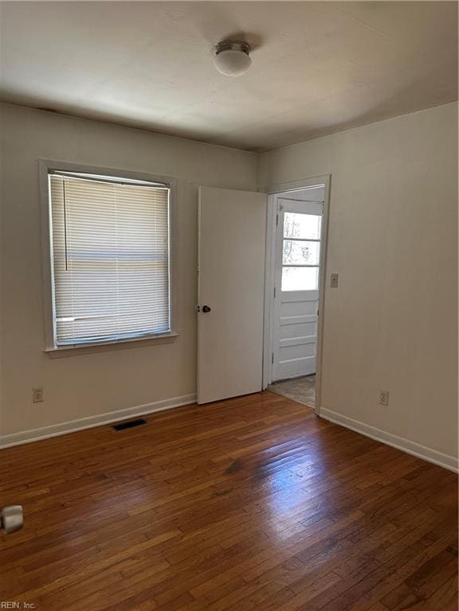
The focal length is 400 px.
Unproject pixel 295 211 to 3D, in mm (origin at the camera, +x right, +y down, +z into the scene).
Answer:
(746, -1072, 4484)

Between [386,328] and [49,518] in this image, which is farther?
[386,328]

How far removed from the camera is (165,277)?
365 centimetres

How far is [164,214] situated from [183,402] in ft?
5.93

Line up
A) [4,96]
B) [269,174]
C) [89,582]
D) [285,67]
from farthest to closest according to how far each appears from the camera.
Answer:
[269,174], [4,96], [285,67], [89,582]

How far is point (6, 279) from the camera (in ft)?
9.39

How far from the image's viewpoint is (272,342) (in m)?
4.42

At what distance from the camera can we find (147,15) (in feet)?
5.51

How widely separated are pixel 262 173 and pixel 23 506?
3.48m

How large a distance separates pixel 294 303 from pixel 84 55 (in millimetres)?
3263

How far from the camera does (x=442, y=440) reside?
2756 mm

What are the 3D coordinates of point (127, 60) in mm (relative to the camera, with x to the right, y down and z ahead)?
(-538, -1292, 2076)

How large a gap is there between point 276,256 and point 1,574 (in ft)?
11.4

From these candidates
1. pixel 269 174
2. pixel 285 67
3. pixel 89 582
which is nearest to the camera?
pixel 89 582

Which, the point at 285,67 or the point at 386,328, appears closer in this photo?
the point at 285,67

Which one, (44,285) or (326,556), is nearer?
(326,556)

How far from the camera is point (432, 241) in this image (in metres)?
2.75

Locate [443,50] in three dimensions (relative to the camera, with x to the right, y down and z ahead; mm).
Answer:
(1047, -1250, 1933)

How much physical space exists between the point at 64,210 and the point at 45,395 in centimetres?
145

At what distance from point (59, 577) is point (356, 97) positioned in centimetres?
312

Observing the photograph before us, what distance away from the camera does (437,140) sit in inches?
106

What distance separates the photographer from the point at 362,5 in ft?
5.17

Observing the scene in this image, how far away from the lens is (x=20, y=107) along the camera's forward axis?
280 cm
